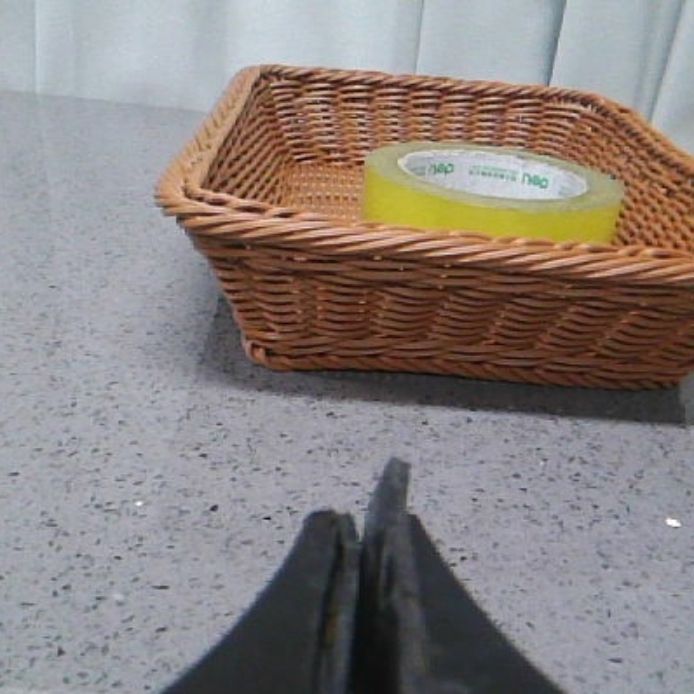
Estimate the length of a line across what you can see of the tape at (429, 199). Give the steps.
True size ≈ 10.3 cm
Opposite edges: (365, 176), (620, 206)
Size in the image = sqrt((620 - 365)^2 + (206 - 176)^2) = 257 px
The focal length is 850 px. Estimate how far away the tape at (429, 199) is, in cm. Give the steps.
Depth = focal length * true size / size in the image = 850 * 10.3 / 257 = 34.1 cm
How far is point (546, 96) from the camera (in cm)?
57.2
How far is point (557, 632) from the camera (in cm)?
21.5
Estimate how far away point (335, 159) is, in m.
0.57
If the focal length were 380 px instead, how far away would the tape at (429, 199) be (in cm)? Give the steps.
Depth = focal length * true size / size in the image = 380 * 10.3 / 257 = 15.2 cm
